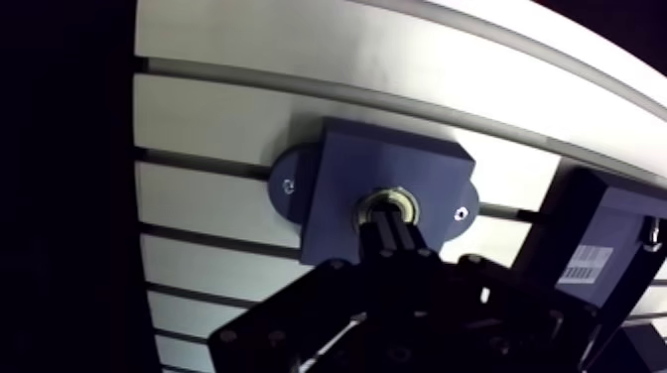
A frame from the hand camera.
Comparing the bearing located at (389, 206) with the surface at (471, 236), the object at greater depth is the surface at (471, 236).
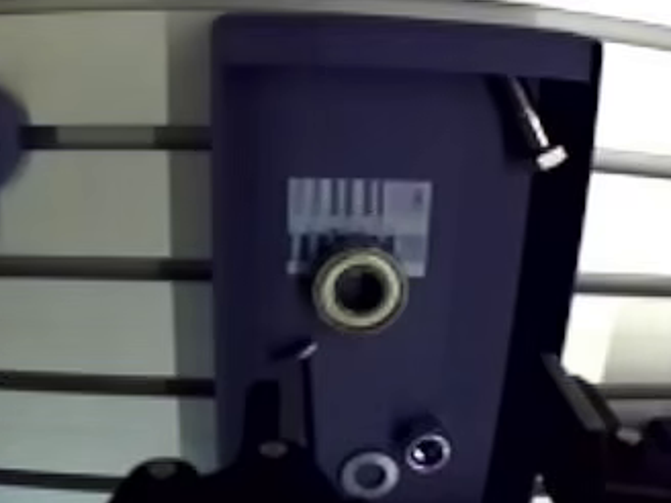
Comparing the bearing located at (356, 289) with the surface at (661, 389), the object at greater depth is the surface at (661, 389).
